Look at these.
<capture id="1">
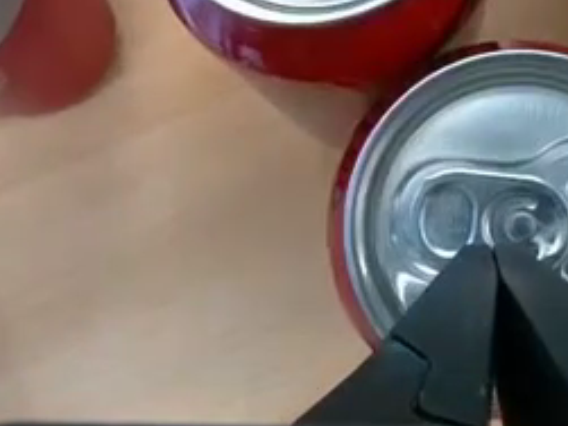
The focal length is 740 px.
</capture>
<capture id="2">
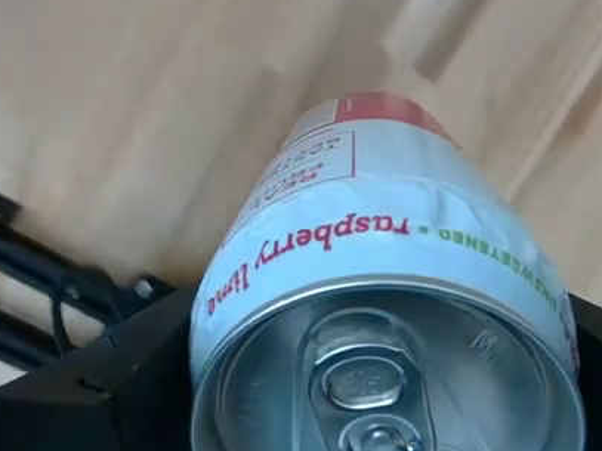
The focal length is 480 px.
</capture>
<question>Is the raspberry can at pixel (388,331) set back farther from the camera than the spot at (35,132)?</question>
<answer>no</answer>
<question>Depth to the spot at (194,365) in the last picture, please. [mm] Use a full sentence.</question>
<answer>The range from the camera to the spot at (194,365) in the last picture is 76 mm.</answer>
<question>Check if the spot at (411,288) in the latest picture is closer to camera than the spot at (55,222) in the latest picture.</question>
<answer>yes</answer>
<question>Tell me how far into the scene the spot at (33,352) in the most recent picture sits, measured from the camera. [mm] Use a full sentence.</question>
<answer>The camera sees the spot at (33,352) in the most recent picture at a depth of 320 mm.</answer>
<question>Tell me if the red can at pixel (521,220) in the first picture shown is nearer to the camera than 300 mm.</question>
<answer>yes</answer>
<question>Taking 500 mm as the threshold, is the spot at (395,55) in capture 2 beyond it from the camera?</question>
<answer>no</answer>
